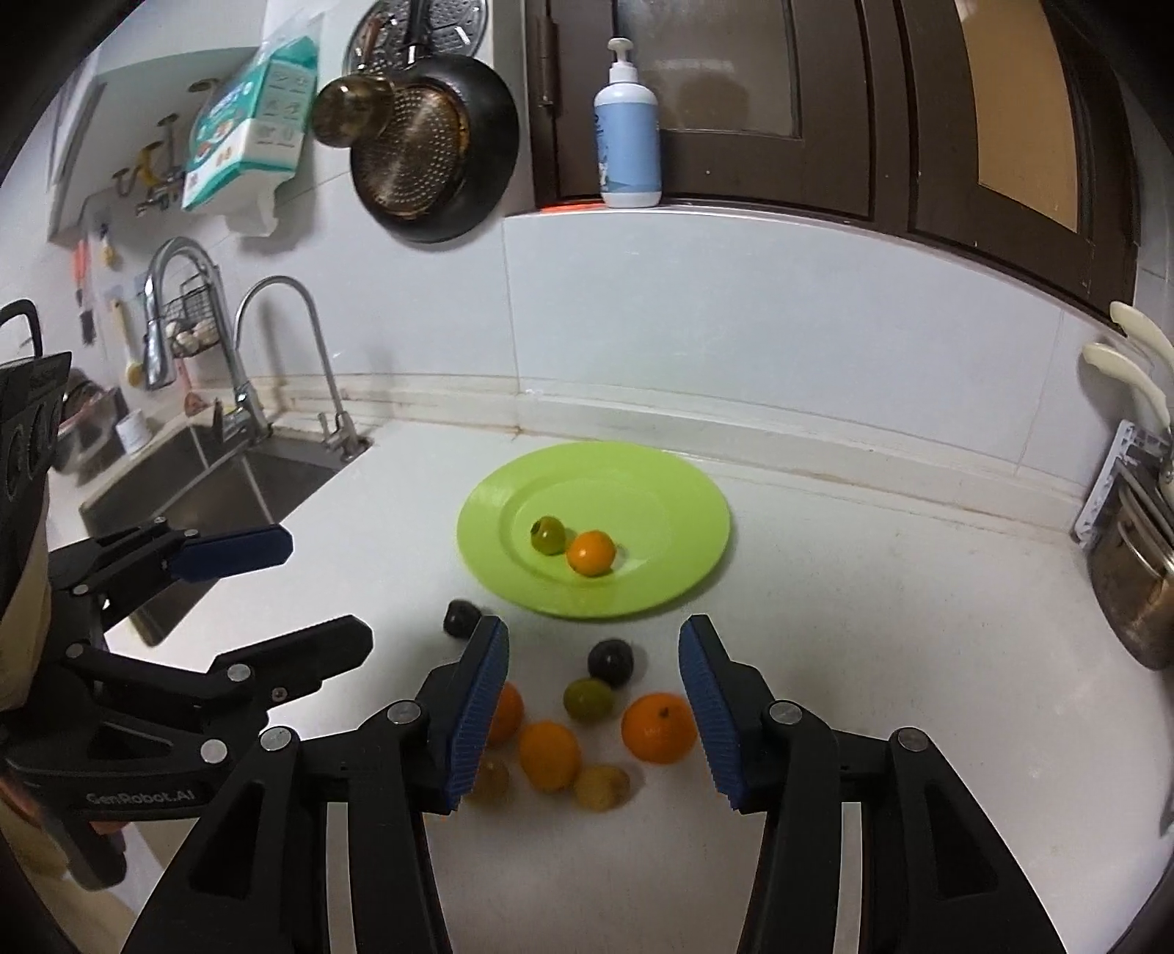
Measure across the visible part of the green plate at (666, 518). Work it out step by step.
Real span: about 20.8 cm
Edges: (457, 530), (728, 530)
Span in the image = 728 - 457 = 271 px
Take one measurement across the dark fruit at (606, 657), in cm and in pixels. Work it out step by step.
Real span: about 2.6 cm
Edges: (592, 649), (631, 672)
Span in the image = sqrt((631 - 592)^2 + (672 - 649)^2) = 45 px
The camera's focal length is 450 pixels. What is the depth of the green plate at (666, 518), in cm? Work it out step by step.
Depth = focal length * real span / span in the image = 450 * 20.8 / 271 = 34.5 cm
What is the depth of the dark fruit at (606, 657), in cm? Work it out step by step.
Depth = focal length * real span / span in the image = 450 * 2.6 / 45 = 26.0 cm
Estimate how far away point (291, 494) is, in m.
0.447
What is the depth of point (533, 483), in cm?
40.1
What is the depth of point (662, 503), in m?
0.379
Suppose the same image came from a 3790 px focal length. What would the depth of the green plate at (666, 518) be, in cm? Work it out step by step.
Depth = focal length * real span / span in the image = 3790 * 20.8 / 271 = 290.9 cm
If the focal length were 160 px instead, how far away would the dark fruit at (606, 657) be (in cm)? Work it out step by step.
Depth = focal length * real span / span in the image = 160 * 2.6 / 45 = 9.2 cm
